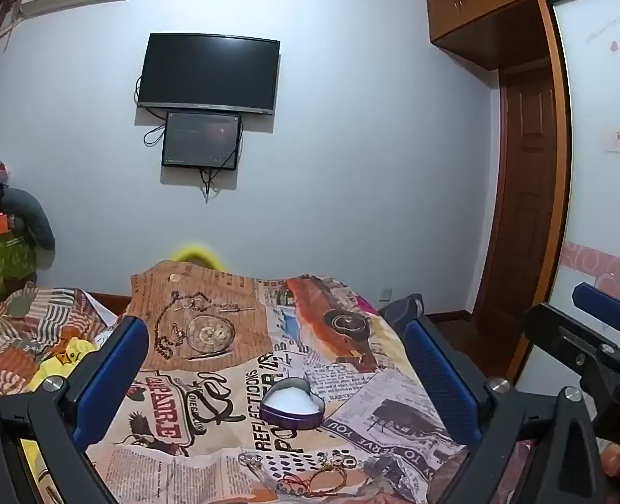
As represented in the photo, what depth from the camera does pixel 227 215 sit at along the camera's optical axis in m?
1.581

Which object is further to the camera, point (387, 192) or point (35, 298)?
point (387, 192)

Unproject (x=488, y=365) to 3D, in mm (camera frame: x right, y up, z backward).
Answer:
(1163, -736, -1630)

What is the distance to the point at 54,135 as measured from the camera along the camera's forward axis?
46.06 inches

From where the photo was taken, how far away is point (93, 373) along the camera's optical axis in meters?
0.068

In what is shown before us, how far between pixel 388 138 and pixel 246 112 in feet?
2.798

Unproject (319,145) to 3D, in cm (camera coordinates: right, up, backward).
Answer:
(5.9, 58.7, -162.0)

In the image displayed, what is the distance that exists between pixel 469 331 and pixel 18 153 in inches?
129.97

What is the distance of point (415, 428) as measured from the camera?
1.350 feet

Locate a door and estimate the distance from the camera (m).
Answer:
[529, 190], 1.660 m

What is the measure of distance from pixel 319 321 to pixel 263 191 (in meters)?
0.901

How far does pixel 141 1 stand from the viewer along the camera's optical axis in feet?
3.629

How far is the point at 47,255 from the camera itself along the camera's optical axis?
4.303 feet

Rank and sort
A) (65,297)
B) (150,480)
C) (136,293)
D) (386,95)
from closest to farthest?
(150,480), (136,293), (65,297), (386,95)

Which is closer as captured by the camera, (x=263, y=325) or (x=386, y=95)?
(x=263, y=325)

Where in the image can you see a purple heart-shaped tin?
(291, 404)

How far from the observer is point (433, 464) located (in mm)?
321

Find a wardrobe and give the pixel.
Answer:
(614,160)

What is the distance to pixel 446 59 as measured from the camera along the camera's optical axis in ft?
5.586

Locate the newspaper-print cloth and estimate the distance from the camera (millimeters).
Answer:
[196, 409], 426 millimeters

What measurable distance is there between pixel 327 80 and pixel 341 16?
0.472m
